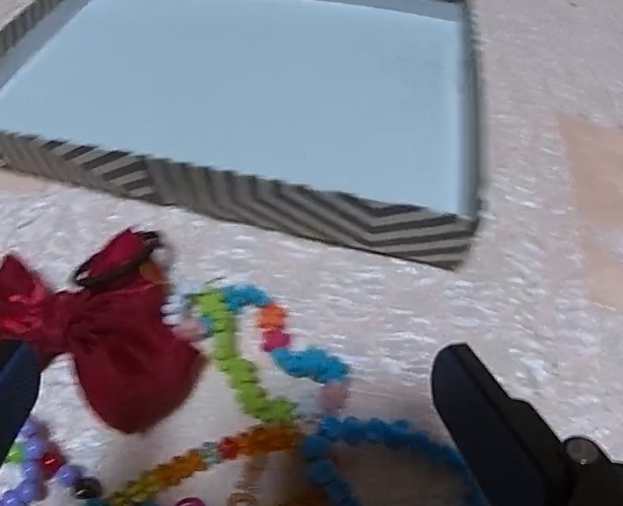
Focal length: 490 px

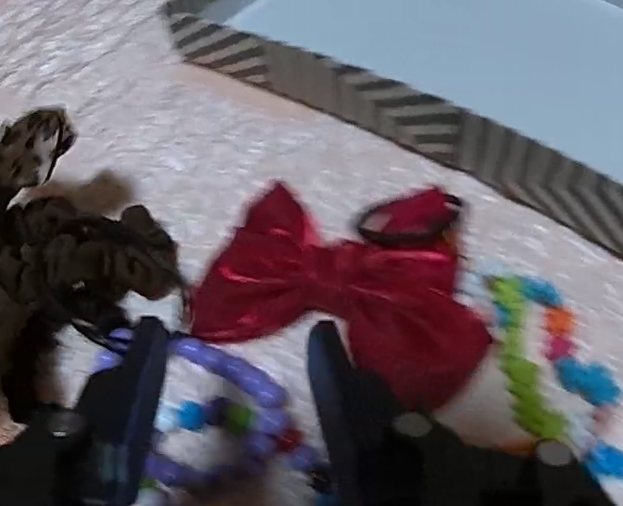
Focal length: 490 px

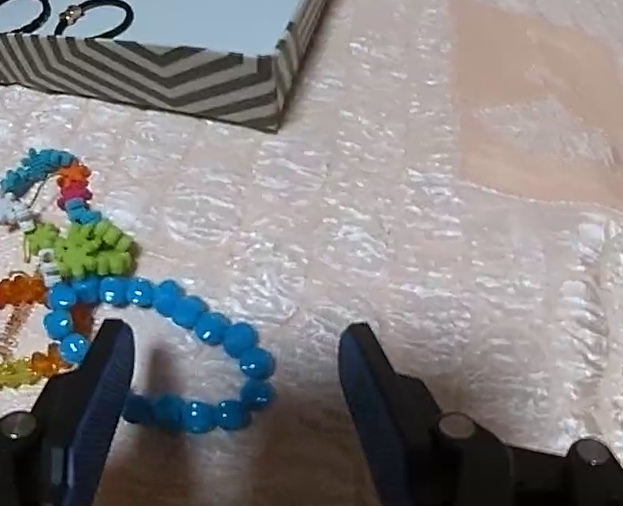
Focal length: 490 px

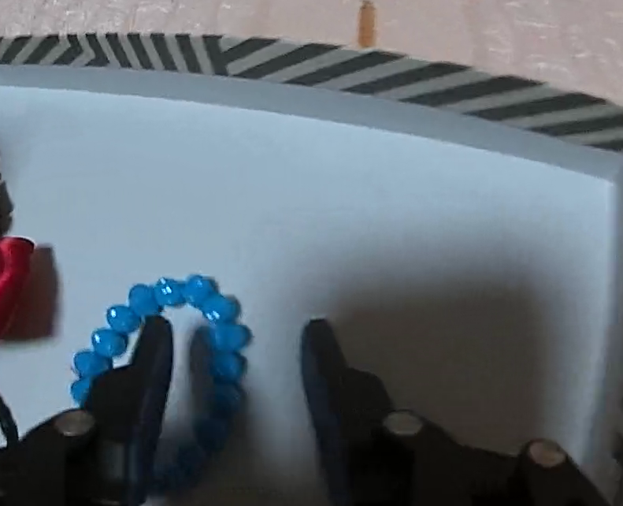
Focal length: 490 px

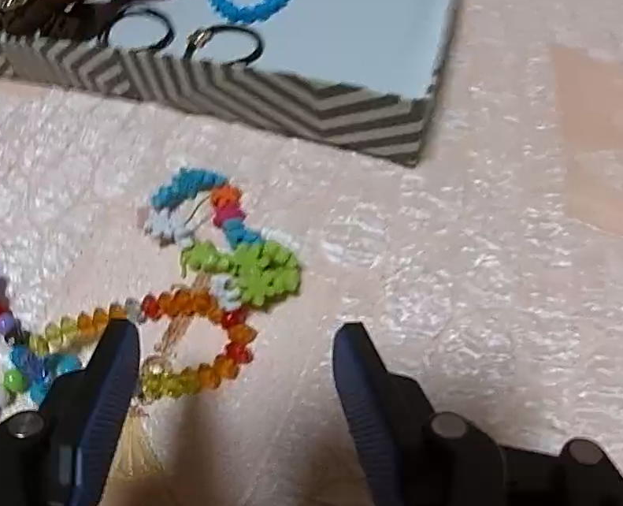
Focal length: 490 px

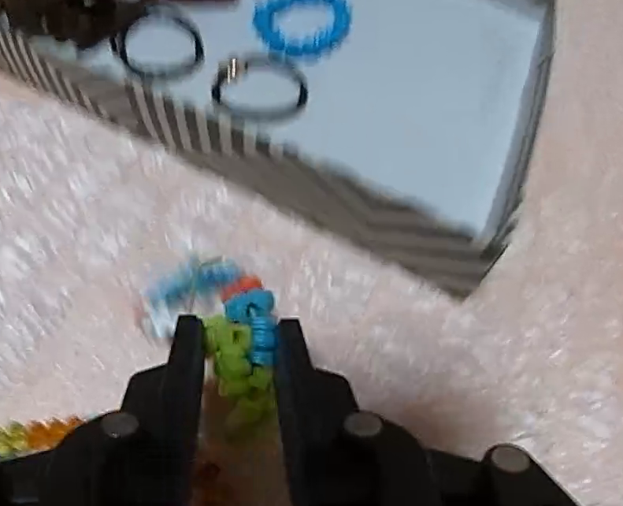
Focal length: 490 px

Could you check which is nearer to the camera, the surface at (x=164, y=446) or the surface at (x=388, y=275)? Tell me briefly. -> Looks like the surface at (x=164, y=446).
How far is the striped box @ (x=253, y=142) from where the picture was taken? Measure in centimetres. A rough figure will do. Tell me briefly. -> Looks like 16cm.
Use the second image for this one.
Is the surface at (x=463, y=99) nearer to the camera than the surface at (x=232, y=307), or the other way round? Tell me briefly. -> Looks like the surface at (x=232, y=307).
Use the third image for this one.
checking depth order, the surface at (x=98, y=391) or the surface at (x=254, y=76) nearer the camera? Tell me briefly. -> The surface at (x=98, y=391) is closest.
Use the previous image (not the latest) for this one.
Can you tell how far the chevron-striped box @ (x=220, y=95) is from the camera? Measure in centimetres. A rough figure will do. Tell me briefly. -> 21cm.
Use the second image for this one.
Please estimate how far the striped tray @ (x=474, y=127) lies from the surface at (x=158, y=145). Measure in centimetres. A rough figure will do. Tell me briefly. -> Around 15cm, point to point.
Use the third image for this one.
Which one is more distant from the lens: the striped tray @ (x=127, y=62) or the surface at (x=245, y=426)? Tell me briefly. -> The striped tray @ (x=127, y=62) is the more distant one.
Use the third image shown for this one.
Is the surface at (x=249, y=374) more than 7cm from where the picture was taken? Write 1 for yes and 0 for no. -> 1
